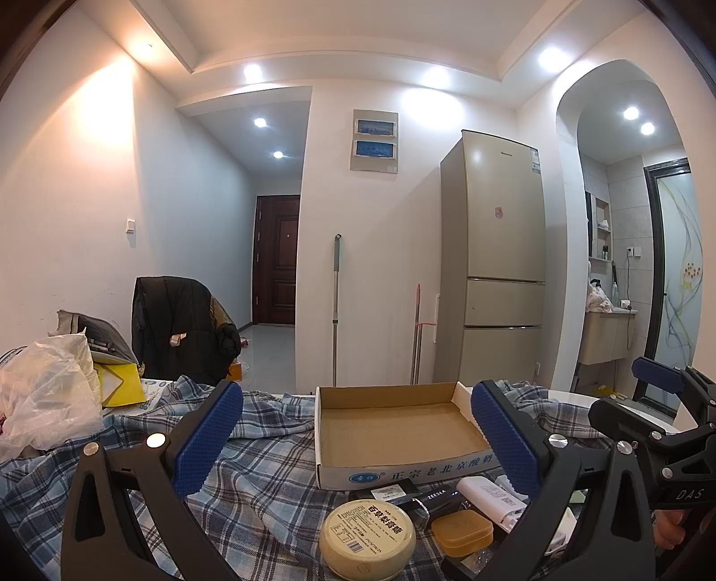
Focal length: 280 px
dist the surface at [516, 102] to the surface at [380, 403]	2.46 meters.
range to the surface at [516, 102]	1.52 meters.
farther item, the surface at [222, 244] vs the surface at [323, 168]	The surface at [222, 244].
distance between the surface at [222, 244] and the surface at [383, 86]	2.60 meters.
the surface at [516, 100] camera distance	1.50 meters.
